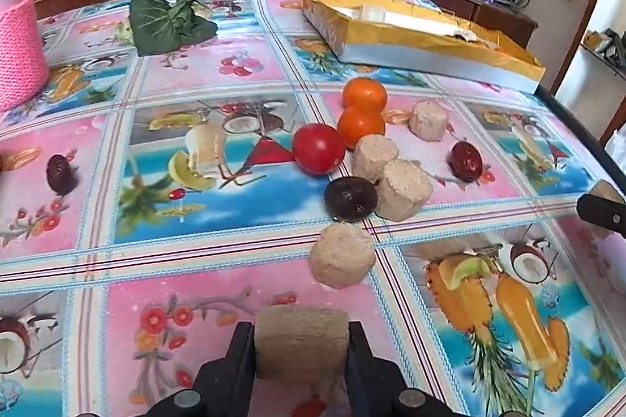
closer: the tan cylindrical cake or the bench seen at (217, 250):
the tan cylindrical cake
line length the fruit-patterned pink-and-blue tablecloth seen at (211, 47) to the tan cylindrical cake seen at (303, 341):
325 millimetres
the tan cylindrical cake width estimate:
29 millimetres
